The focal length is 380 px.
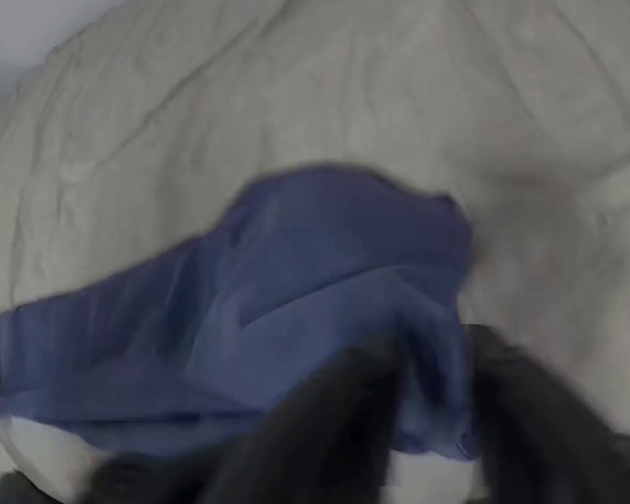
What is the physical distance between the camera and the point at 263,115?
342mm

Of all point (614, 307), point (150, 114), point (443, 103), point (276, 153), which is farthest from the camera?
point (150, 114)

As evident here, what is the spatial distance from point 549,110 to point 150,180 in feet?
1.247

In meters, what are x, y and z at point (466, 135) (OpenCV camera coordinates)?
(0.103, -0.079, 0.239)

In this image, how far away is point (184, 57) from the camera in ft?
1.529

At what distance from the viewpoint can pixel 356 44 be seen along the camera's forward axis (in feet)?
1.048

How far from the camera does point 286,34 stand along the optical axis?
1.232 feet

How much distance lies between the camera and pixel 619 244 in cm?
16.5

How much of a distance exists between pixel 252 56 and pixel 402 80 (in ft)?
0.632

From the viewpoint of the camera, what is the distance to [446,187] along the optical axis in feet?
0.764

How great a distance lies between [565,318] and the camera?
0.173 metres

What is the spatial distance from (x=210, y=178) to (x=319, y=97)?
12.2cm

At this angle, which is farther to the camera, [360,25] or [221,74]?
[221,74]

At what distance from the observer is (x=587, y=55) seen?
8.18 inches

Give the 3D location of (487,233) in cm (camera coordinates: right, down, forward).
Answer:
(10.0, -0.9, 20.8)

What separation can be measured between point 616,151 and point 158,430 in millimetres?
368

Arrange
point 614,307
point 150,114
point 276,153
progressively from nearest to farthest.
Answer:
point 614,307, point 276,153, point 150,114

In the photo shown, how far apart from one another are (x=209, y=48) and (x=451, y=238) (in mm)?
402

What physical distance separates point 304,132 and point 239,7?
0.298m

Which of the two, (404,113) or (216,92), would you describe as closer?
(404,113)

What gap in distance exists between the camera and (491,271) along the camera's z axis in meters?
0.200

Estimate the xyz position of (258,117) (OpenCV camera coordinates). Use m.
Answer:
(-0.057, -0.121, 0.344)

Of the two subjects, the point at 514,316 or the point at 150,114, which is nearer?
the point at 514,316
